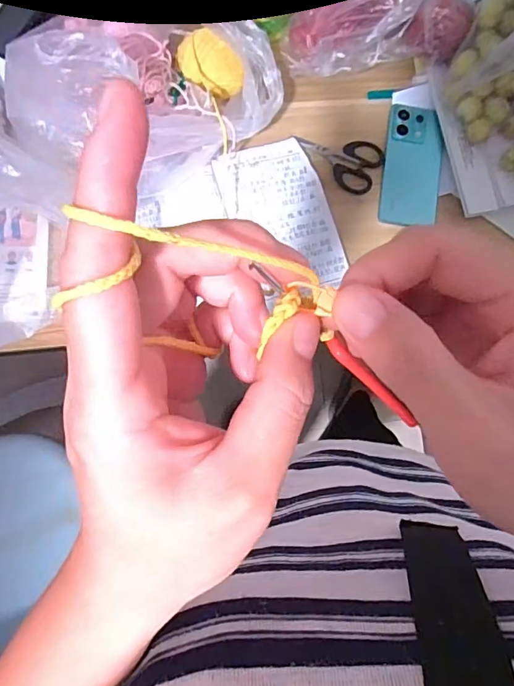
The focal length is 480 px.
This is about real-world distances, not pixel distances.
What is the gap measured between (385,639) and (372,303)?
13.8cm

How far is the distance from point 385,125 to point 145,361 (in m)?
0.61

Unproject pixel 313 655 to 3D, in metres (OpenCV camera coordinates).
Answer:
(0.022, 0.121, 0.187)

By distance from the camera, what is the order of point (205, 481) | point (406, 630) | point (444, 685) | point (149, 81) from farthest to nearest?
point (149, 81), point (406, 630), point (444, 685), point (205, 481)

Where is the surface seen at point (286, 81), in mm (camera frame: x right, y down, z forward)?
(38, -332, 613)

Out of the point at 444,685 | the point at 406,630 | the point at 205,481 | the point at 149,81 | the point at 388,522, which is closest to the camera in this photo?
the point at 205,481

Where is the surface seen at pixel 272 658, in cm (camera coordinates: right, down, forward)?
(0.6, 12.1, 18.6)

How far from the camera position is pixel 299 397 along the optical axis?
0.15 meters

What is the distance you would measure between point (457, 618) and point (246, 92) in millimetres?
563

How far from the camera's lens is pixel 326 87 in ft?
2.13

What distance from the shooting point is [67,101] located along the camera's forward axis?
1.402ft

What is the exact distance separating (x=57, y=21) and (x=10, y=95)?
5.38 inches

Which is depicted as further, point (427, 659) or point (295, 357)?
point (427, 659)

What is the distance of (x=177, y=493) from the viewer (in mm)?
139

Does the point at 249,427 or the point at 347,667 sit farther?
the point at 347,667

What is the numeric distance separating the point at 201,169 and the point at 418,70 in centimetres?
32.9

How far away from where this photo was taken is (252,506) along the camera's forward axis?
0.465ft

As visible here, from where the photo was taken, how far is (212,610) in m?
0.21

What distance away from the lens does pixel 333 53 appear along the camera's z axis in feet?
1.90

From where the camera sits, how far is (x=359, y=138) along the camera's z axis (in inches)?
24.84

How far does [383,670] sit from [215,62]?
1.911 feet

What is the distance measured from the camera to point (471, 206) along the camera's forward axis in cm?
61.2

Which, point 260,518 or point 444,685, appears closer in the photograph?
point 260,518
